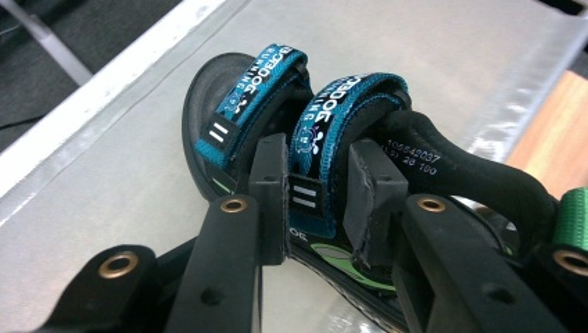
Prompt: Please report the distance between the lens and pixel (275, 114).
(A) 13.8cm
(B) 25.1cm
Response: (A) 13.8cm

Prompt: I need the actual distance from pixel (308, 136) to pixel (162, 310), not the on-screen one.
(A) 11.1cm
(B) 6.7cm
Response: (B) 6.7cm

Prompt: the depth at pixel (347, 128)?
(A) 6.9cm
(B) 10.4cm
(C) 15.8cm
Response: (B) 10.4cm

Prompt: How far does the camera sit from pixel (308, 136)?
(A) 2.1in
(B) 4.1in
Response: (B) 4.1in

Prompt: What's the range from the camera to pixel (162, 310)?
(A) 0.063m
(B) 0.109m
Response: (A) 0.063m

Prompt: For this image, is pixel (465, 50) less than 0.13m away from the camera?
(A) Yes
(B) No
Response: (B) No

